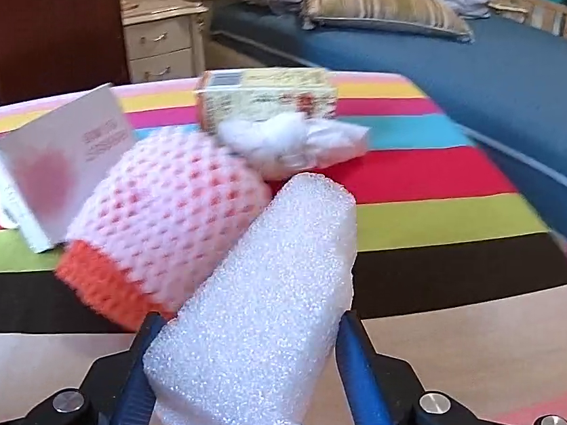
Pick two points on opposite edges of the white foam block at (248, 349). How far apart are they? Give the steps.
Real span: about 4.9 cm
Endpoints: (144, 358), (334, 342)
Span in the image = sqrt((334 - 144)^2 + (358 - 342)^2) = 191 px
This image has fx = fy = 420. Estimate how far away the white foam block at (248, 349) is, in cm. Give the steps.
Distance from the camera = focal length * real span / span in the image = 420 * 4.9 / 191 = 10.8 cm
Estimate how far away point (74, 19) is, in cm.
65.2
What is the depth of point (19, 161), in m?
0.197
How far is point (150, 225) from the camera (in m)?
0.186
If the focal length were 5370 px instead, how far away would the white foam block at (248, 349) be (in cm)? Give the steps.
Distance from the camera = focal length * real span / span in the image = 5370 * 4.9 / 191 = 137.8 cm
